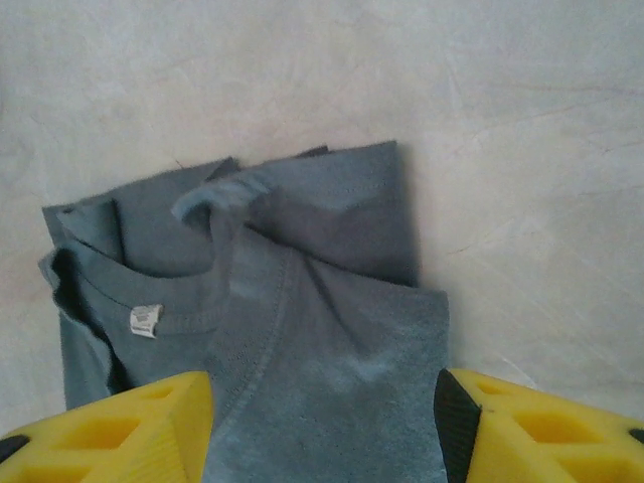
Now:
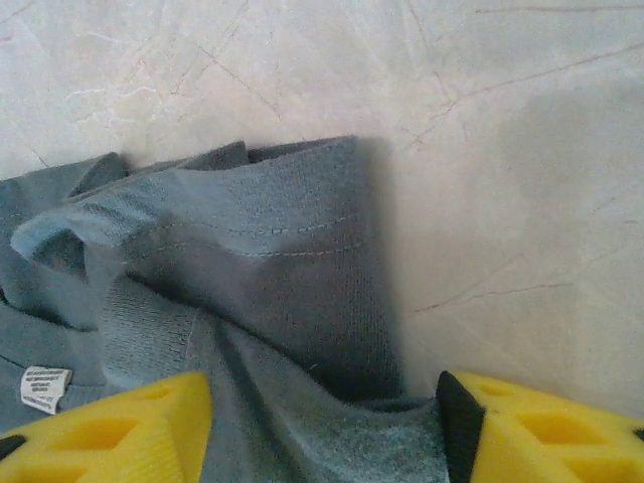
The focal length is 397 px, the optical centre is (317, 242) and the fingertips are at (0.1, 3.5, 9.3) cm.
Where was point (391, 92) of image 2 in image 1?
[441, 125]
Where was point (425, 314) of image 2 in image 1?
[455, 255]
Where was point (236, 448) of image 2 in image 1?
[322, 340]
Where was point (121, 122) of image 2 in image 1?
[250, 136]
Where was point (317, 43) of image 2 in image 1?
[397, 96]
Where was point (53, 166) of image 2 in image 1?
[186, 167]
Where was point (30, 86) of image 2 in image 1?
[179, 111]
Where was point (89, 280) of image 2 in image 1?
[212, 235]
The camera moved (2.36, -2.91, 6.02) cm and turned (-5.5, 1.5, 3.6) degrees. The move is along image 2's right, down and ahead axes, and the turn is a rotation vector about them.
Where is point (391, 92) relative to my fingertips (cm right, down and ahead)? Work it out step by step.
In image 1: (441, 125)
Lens distortion: small
Without the rotation = (441, 125) rotated by (5.5, -1.5, -3.6) degrees = (425, 76)
Shift in x = 425 - 391 = 34 px
Pixels from centre = 425 - 317 = 108 px
Depth = (focal length * move right - pixels from centre * move ahead) / shift = (397 * 2.36 - 108 * 6.02) / 34 = (936.92 - 650.16) / 34 = 286.76 / 34 = 8.4 cm
Right of the camera = (x - centre x) * depth / focal length = (391 - 317) * 8.4 / 397 = 1.6 cm
Down from the camera = (y - centre y) * depth / focal length = (92 - 242) * 8.4 / 397 = -3.2 cm
From the fingertips = (right, down, depth) - fingertips = (1.6, -3.2, 8.4) - (0.1, 3.5, 9.3) = (1.5, -6.7, -0.9) cm
Is that point where the fingertips would close? no
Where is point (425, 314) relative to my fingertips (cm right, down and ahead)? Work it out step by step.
In image 1: (455, 255)
Lens distortion: small
Without the rotation = (455, 255) rotated by (5.5, -1.5, -3.6) degrees = (443, 209)
Shift in y = 209 - 314 = -105 px
Pixels from centre = 209 - 242 = -33 px
Depth = (focal length * move down - pixels from centre * move ahead) / shift = (397 * (-2.91) - (-33) * 6.02) / (-105) = (-1155.27 - (-198.66)) / (-105) = -956.61 / (-105) = 9.1 cm
Right of the camera = (x - centre x) * depth / focal length = (425 - 317) * 9.1 / 397 = 2.5 cm
Down from the camera = (y - centre y) * depth / focal length = (314 - 242) * 9.1 / 397 = 1.7 cm
From the fingertips = (right, down, depth) - fingertips = (2.5, 1.7, 9.1) - (0.1, 3.5, 9.3) = (2.4, -1.8, -0.2) cm
Is that point where the fingertips would close? maybe
